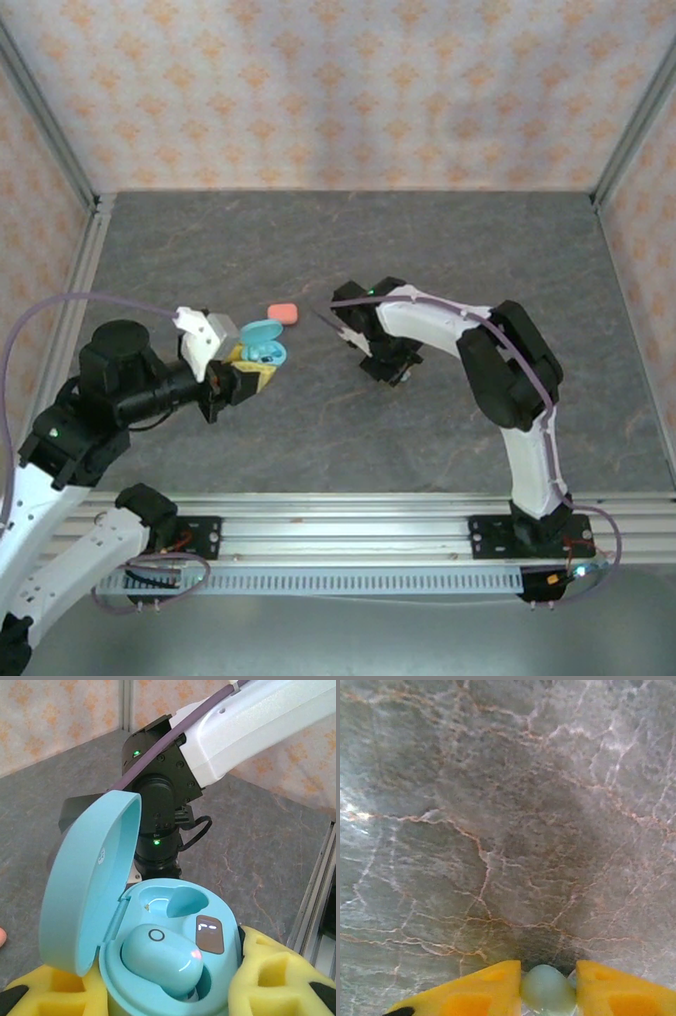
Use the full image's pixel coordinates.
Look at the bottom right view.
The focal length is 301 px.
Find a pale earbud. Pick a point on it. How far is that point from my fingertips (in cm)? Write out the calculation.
Where the fingertips would meet: pixel (549, 974), depth ≈ 9.3 cm
Pale earbud: pixel (547, 996), depth ≈ 8.6 cm
Forward = object depth - fingertip depth = 8.6 - 9.3 = -0.7 cm
Right of the fingertips ≈ -0.1 cm
Down from the fingertips ≈ 0.3 cm
Straight-line distance = √(forward² + right² + down²) = √((-0.7)² + (-0.1)² + 0.3²) = 0.8 cm
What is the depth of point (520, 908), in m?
0.08
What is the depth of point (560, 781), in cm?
6.3
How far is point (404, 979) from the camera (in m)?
0.09
